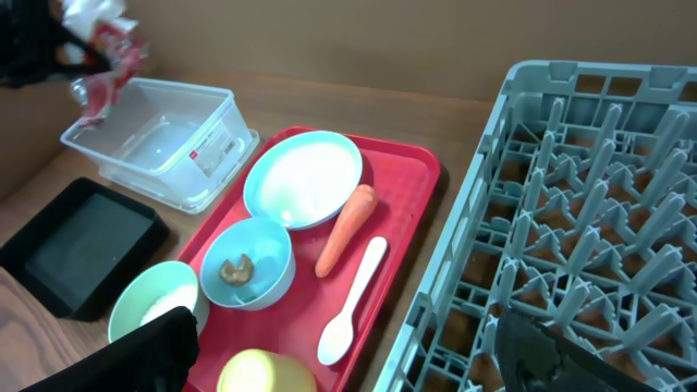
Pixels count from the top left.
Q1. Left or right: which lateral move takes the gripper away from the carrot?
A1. left

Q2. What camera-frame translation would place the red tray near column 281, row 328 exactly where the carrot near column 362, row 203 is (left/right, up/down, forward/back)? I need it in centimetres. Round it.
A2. 9 to the right, 14 up, 4 forward

